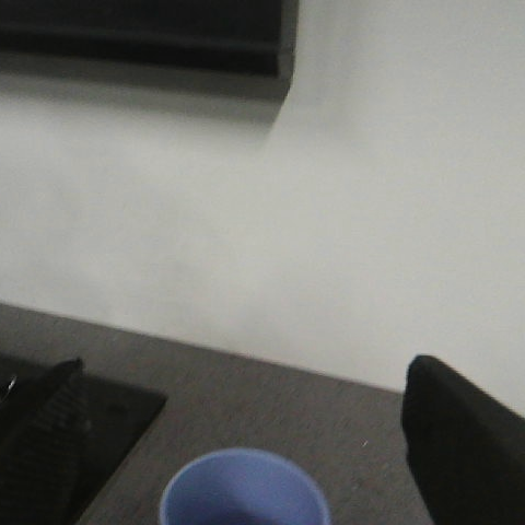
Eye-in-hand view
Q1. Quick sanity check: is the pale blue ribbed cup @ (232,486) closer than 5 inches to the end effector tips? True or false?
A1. false

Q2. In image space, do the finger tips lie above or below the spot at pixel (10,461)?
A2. above

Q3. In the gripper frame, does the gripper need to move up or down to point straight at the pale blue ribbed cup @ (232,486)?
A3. down

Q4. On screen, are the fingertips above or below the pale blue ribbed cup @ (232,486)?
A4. above

